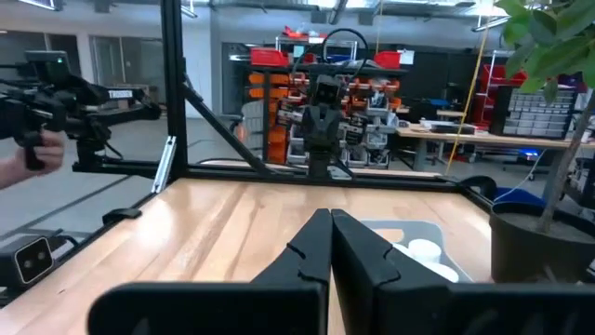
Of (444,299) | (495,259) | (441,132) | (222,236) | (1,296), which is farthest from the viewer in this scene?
(441,132)

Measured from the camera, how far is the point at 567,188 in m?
2.950

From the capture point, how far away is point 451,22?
15.029 feet

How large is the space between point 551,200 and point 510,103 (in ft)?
8.054

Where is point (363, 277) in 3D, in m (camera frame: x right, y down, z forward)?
(0.014, 0.024, 0.065)

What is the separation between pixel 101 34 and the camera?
4.537 meters

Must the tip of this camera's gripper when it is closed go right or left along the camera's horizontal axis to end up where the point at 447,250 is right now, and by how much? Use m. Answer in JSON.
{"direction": "right", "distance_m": 0.234}

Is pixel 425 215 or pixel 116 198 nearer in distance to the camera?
pixel 425 215

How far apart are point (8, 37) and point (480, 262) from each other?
6.306 metres

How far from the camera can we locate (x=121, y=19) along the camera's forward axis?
4.493m

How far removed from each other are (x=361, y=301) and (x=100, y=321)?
2.04 inches

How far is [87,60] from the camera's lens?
458.3 cm

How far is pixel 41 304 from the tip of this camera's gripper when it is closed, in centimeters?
39.1

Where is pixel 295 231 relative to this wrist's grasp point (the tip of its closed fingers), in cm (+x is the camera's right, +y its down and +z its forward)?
(-1.6, 9.2, 41.9)

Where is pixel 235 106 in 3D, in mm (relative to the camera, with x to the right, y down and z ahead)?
(-1027, -1010, 4916)

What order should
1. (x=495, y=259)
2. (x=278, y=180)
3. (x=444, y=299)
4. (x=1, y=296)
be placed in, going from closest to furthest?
1. (x=444, y=299)
2. (x=1, y=296)
3. (x=495, y=259)
4. (x=278, y=180)

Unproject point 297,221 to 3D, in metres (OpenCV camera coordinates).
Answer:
(-0.001, 0.100, 0.565)

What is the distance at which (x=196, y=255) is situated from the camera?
44.0 cm

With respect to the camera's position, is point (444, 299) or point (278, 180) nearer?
point (444, 299)

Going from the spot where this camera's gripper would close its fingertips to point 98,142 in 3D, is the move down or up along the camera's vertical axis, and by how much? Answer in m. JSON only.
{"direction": "up", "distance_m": 0.082}

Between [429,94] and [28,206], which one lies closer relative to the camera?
[28,206]

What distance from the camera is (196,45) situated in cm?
477.0

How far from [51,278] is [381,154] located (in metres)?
2.324

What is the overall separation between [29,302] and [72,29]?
5.661 m

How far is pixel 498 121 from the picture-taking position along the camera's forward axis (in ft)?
8.054

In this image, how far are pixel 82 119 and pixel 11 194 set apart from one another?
112.12 inches

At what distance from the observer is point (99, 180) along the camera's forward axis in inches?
122.13
